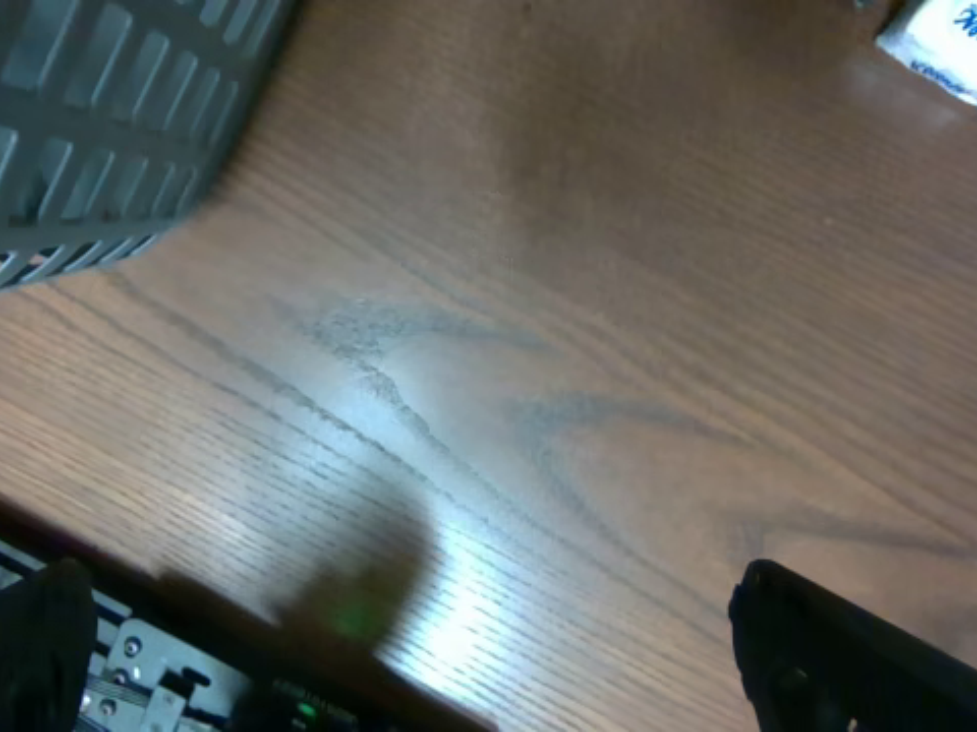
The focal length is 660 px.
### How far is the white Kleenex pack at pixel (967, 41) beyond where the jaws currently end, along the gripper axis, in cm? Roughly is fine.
19cm

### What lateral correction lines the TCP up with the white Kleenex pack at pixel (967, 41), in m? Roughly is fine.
0.20m right

